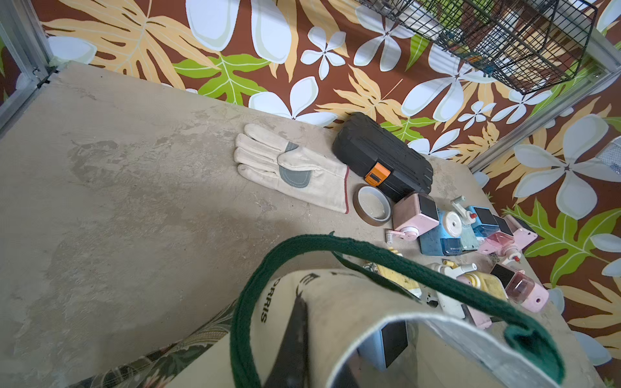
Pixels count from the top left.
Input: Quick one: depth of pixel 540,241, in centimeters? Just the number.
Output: 65.0
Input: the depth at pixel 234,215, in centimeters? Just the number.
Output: 35.0
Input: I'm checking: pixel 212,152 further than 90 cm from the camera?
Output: No
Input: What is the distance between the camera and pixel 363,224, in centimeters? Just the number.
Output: 44.8
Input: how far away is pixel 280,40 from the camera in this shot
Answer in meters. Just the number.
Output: 0.418
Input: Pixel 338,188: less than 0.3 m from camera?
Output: No
